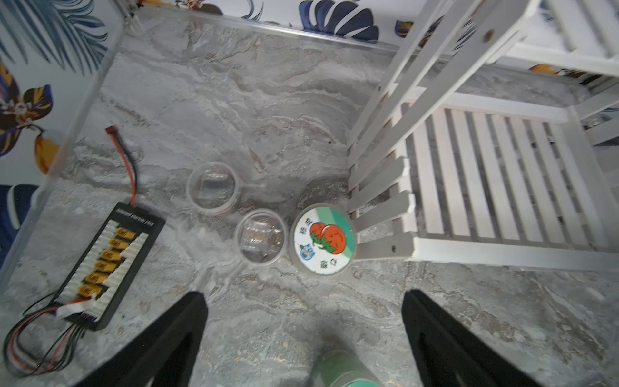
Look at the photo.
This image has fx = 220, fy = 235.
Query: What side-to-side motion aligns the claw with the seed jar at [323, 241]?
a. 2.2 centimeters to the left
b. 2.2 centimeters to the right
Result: b. 2.2 centimeters to the right
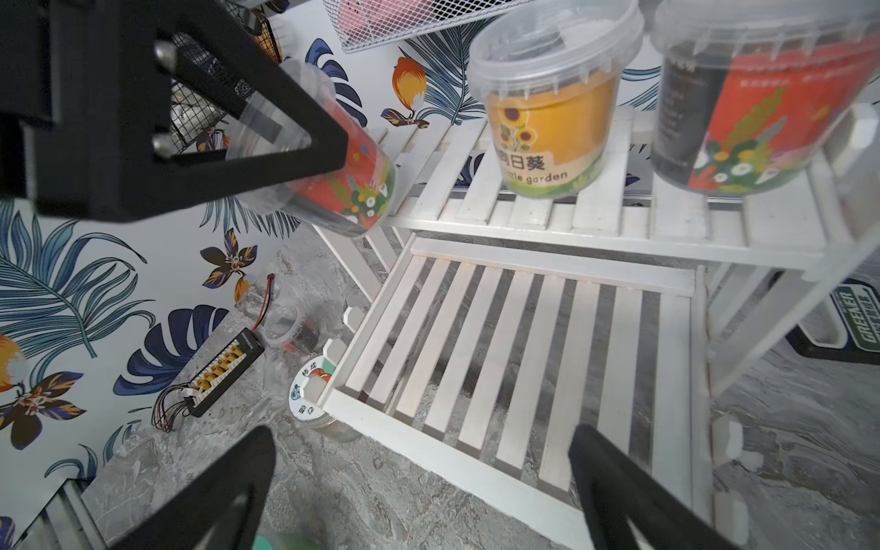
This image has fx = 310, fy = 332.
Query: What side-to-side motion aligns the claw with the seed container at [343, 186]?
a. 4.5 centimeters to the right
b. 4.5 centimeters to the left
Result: b. 4.5 centimeters to the left
